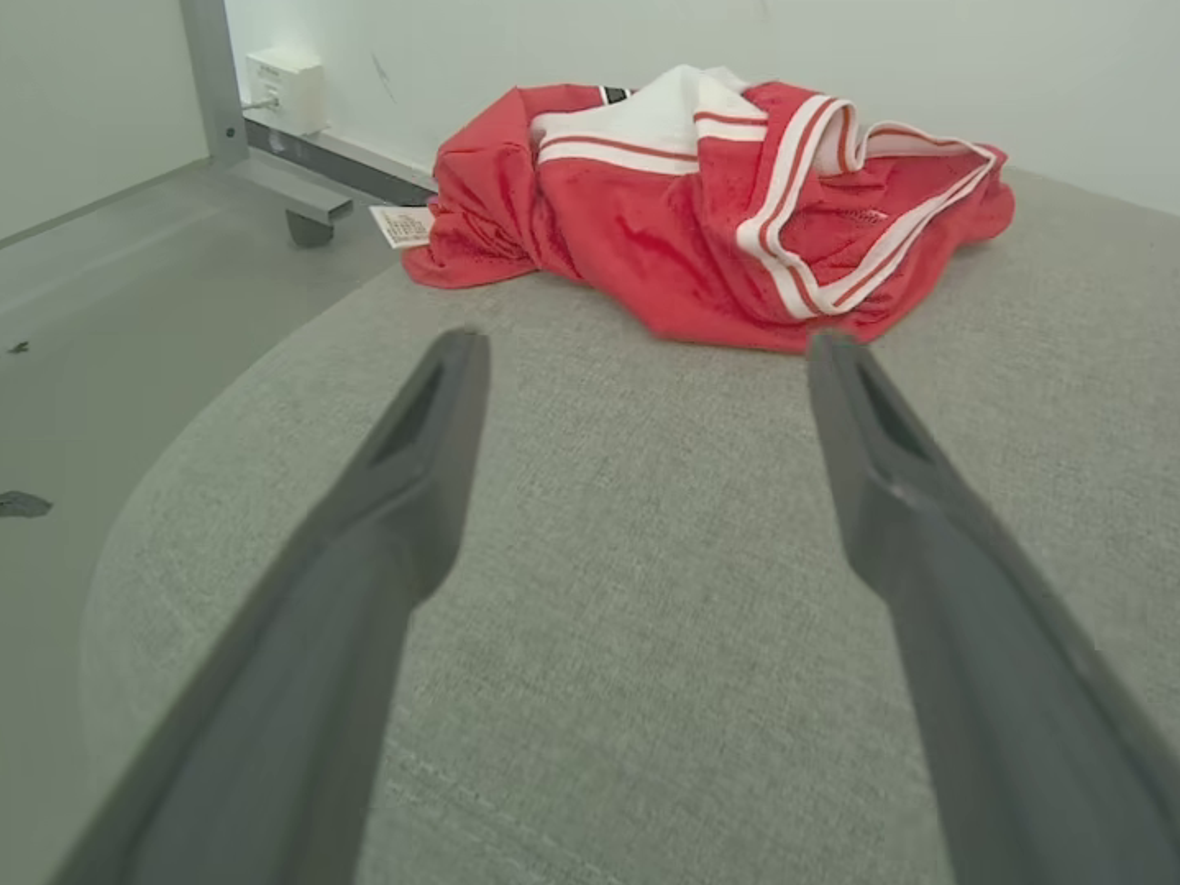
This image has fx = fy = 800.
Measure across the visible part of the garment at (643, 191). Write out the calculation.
Physical span ≈ 23.3 cm
Edges: (441, 147), (949, 260)
Span in the image = sqrt((949 - 441)^2 + (260 - 147)^2) = 520 px
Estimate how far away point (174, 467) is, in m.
0.281
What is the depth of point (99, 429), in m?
0.709
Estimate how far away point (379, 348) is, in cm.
31.9
